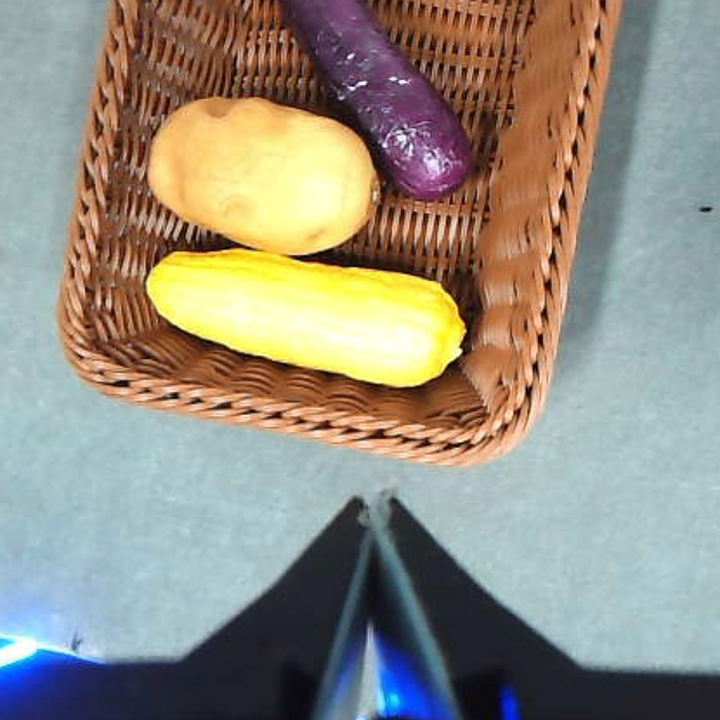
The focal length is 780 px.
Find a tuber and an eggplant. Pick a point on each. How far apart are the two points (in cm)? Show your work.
Tuber: pixel (262, 174), depth ≈ 29.1 cm
Eggplant: pixel (368, 68), depth ≈ 30.5 cm
Difference in the image plane ≈ 5.9 cm
Depth difference = 30.5 − 29.1 = 1.4 cm
Distance = √(difference in the image plane² + depth difference²) = √(5.9² + 1.4²) = 6.1 cm
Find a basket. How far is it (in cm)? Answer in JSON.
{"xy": [530, 235], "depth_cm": 29.8}
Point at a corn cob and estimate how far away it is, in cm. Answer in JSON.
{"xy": [307, 316], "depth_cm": 30.6}
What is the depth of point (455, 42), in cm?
35.0
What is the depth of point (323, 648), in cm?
8.1
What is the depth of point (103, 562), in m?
0.374
